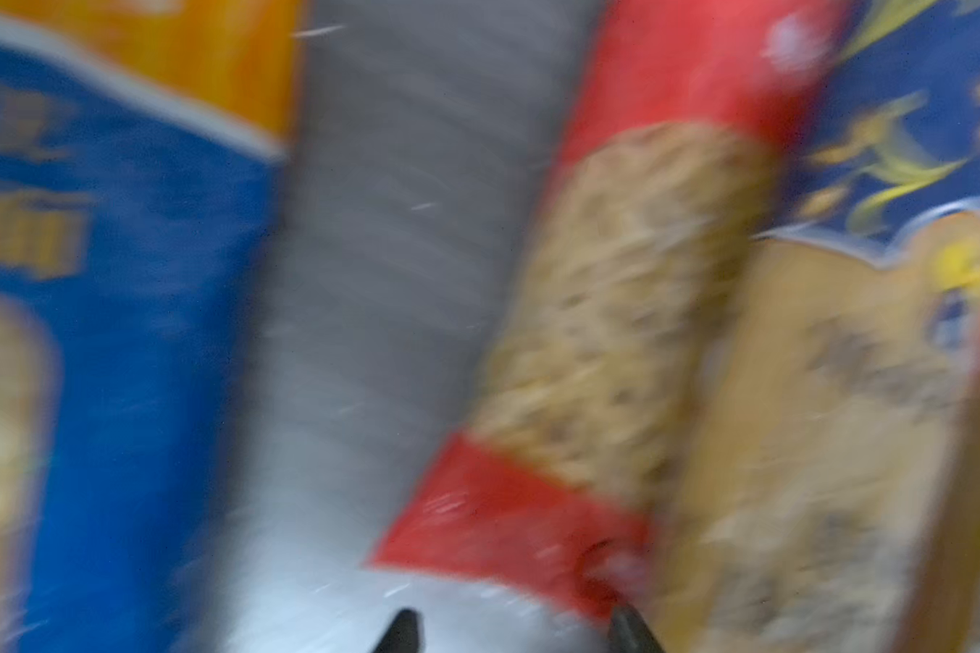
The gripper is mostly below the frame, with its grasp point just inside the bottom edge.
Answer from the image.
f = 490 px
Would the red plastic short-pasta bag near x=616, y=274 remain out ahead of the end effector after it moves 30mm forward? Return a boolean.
True

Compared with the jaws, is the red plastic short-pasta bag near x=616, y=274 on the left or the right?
Right.

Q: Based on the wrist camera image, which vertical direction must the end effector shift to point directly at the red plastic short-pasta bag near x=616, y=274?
Up.

